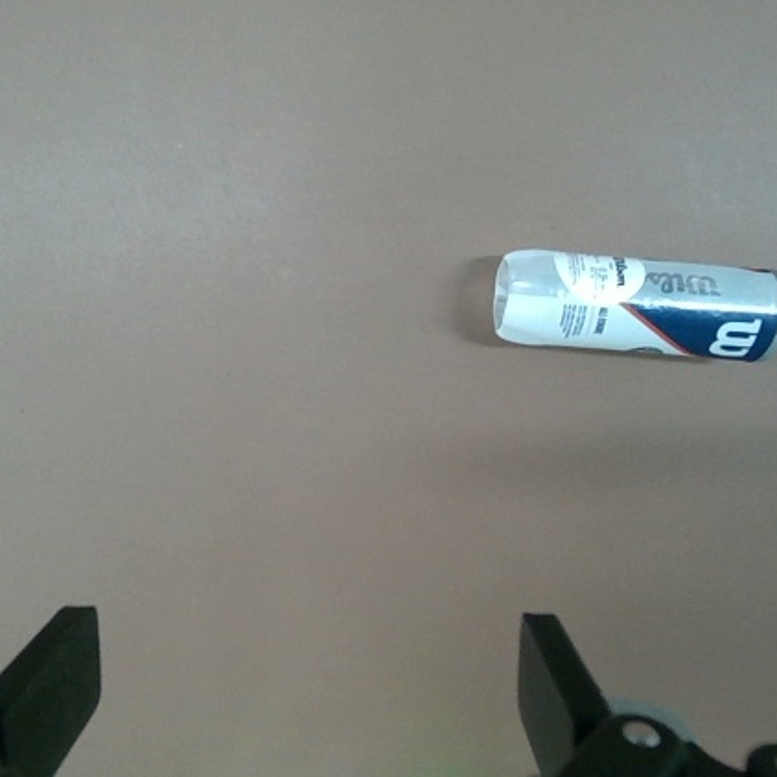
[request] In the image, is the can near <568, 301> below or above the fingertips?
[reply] In the image, the can near <568, 301> is above the fingertips.
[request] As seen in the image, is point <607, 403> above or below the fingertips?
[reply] Point <607, 403> appears above the fingertips in the image.
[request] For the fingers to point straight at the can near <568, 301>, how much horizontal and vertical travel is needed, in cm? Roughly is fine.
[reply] 17 cm right and 9 cm up, then it's aligned.
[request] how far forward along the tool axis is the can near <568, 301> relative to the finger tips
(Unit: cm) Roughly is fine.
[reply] Approximately 38 cm.
